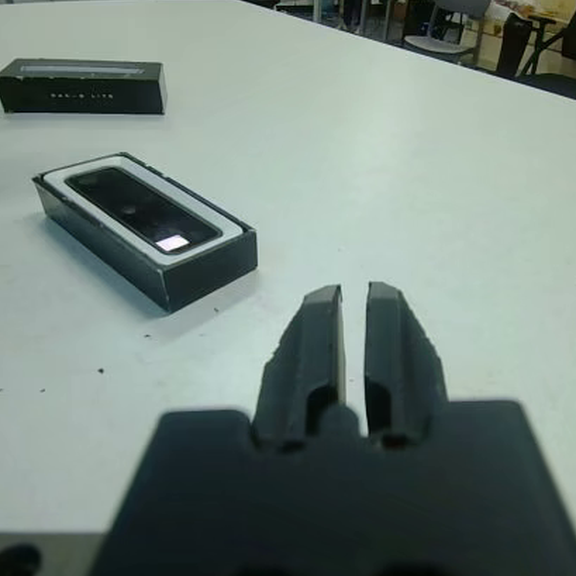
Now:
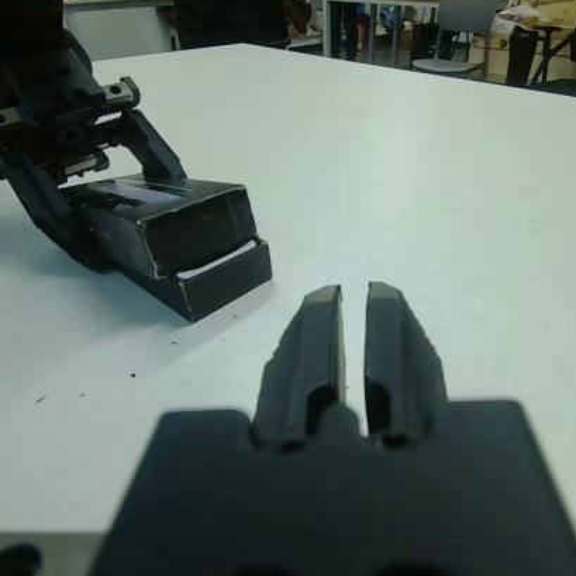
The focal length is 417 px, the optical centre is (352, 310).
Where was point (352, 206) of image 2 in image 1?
[344, 194]
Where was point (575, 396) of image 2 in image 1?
[563, 420]
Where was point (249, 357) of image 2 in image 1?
[230, 354]
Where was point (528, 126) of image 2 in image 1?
[524, 124]
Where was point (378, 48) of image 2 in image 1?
[369, 18]
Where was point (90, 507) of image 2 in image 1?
[50, 523]
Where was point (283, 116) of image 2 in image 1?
[273, 84]
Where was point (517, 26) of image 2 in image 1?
[513, 13]
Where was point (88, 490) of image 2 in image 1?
[47, 503]
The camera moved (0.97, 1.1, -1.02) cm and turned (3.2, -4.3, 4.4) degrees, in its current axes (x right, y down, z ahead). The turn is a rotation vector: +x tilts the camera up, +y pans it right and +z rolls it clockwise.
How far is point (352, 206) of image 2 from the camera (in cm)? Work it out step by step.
Match in image 1: (344, 194)
Lens distortion: small
Corrected for the turn = (344, 194) rotated by (-3.2, 4.3, -4.4) degrees = (367, 218)
Disparity in x = 367 - 352 = 15 px
Pixels from centre = 367 - 352 = 15 px
Depth = (focal length * move right - pixels from centre * move ahead) / disparity = (417 * 0.97 - 15 * (-1.02)) / 15 = (404.49 - (-15.3)) / 15 = 419.79 / 15 = 28.0 cm
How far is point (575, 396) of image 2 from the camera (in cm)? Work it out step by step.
Match in image 1: (563, 420)
Lens distortion: small
Corrected for the turn = (563, 420) rotated by (-3.2, 4.3, -4.4) degrees = (617, 432)
Disparity in x = 617 - 575 = 42 px
Pixels from centre = 617 - 352 = 265 px
Depth = (focal length * move right - pixels from centre * move ahead) / disparity = (417 * 0.97 - 265 * (-1.02)) / 42 = (404.49 - (-270.3)) / 42 = 674.79 / 42 = 16.1 cm
